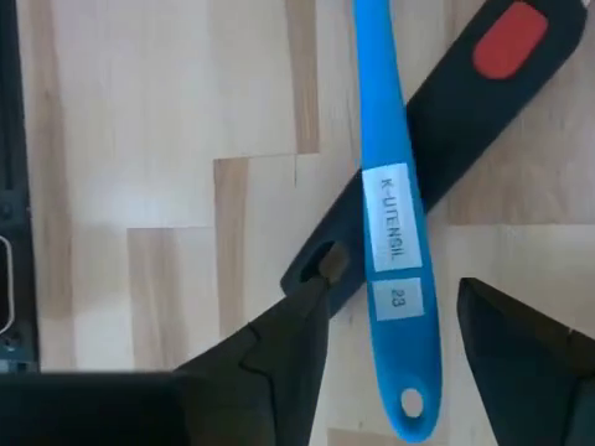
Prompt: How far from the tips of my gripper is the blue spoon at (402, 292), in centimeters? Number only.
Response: 1.8

